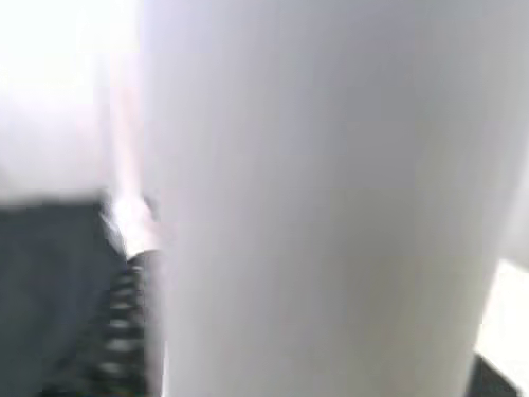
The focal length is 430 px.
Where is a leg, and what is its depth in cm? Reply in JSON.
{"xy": [316, 249], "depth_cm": 5.3}
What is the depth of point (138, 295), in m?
0.079
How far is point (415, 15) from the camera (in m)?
0.043
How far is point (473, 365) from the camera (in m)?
0.070
